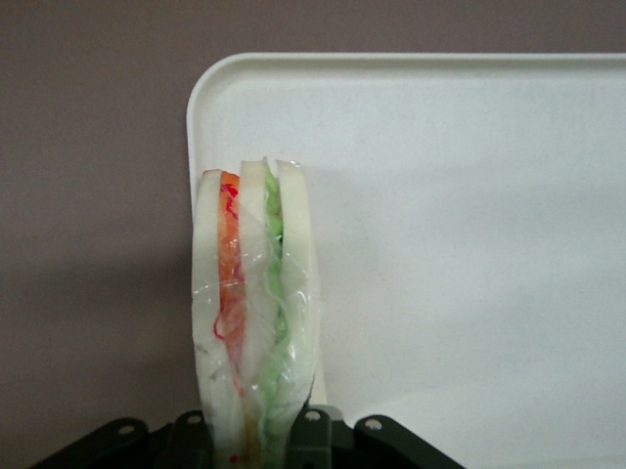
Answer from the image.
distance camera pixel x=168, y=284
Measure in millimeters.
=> 216 millimeters
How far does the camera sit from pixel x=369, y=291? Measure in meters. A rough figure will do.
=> 0.23 meters
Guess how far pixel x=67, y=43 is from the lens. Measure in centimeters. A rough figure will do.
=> 20 centimeters
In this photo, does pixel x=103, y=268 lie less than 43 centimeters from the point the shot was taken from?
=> Yes
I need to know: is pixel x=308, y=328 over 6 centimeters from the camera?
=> Yes
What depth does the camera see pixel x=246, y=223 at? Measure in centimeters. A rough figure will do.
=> 13 centimeters
